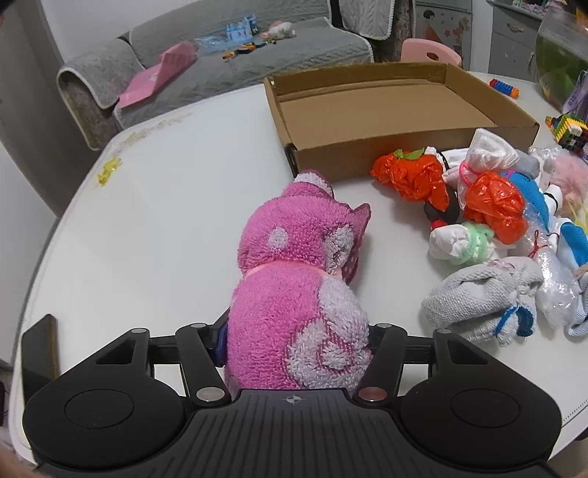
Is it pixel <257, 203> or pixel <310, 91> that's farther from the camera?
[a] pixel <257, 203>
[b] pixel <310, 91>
[b] pixel <310, 91>
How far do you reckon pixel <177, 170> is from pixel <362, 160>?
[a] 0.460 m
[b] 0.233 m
[b] 0.233 m
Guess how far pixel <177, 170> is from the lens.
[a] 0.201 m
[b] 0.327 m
[b] 0.327 m
